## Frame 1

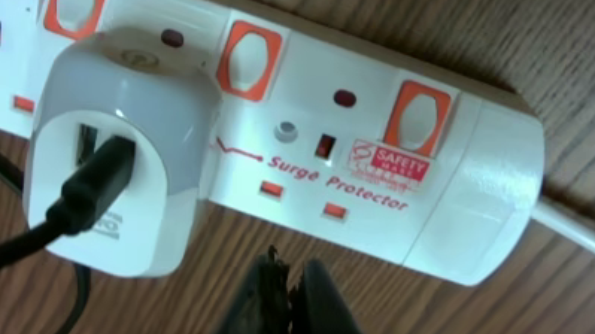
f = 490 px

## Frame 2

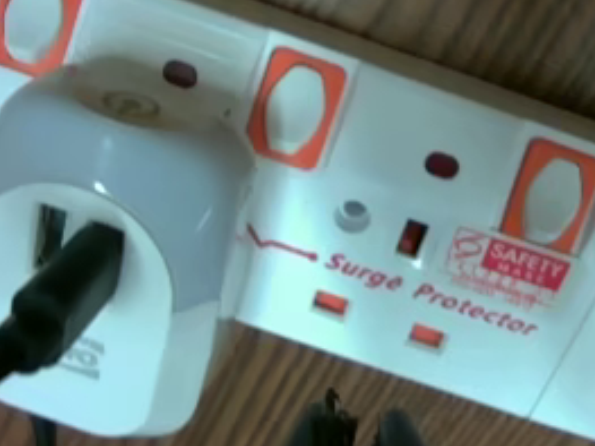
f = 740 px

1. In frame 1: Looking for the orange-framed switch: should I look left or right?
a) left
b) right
b) right
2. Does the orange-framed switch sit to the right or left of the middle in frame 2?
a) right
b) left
a) right
